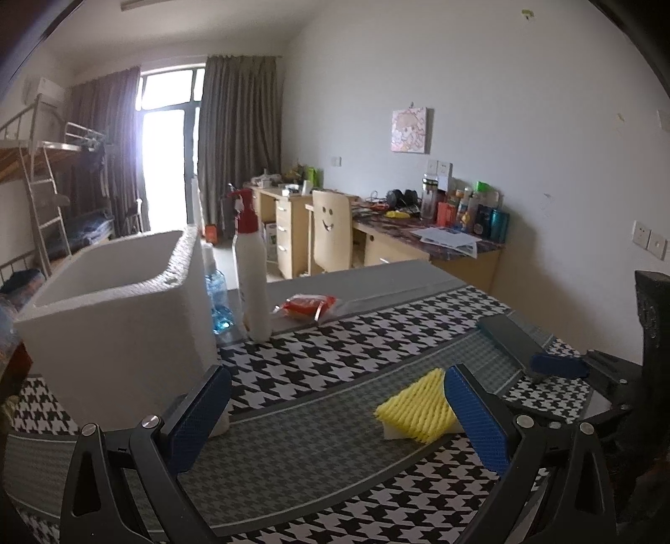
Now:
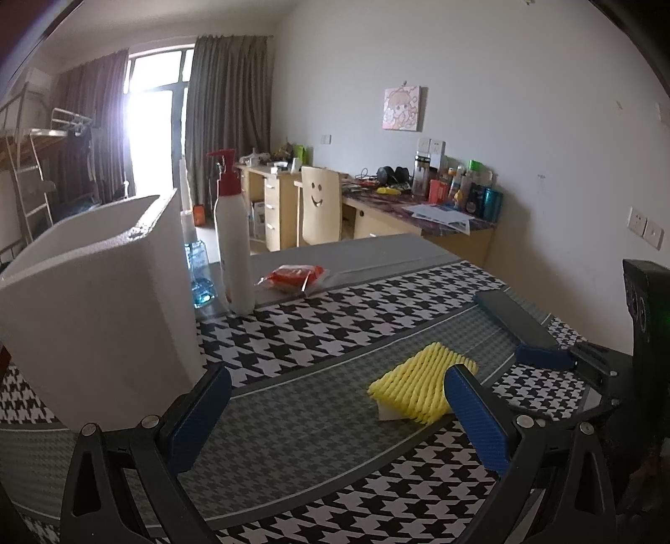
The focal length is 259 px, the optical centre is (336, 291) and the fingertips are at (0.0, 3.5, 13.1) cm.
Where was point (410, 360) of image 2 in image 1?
[413, 385]
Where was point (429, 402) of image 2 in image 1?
[429, 424]
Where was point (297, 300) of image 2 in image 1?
[310, 328]
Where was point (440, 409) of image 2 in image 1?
[439, 429]
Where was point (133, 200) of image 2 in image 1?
[157, 234]
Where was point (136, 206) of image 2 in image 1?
[161, 242]
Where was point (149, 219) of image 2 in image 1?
[180, 264]
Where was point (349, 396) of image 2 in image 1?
[358, 418]
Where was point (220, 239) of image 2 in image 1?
[238, 272]
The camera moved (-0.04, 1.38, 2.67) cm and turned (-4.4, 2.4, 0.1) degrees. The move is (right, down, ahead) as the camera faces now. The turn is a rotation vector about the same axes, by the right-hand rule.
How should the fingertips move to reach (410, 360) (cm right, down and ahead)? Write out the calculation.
In image 1: (413, 385)
Lens distortion: too large to triangulate
Depth ≈ 24.8 cm
Right of the camera ≈ 7.5 cm
Down from the camera ≈ 7.0 cm
From the fingertips = (right, down, depth) - fingertips = (7.5, 7.0, 24.8) - (0.0, 3.5, 13.1) = (7.5, 3.5, 11.7) cm
Between the fingers? no
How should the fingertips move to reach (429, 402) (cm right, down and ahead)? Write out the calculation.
In image 1: (429, 424)
Lens distortion: too large to triangulate
Depth ≈ 18.4 cm
Right of the camera ≈ 7.5 cm
Down from the camera ≈ 8.9 cm
From the fingertips = (right, down, depth) - fingertips = (7.5, 8.9, 18.4) - (0.0, 3.5, 13.1) = (7.5, 5.4, 5.3) cm
Between the fingers? no
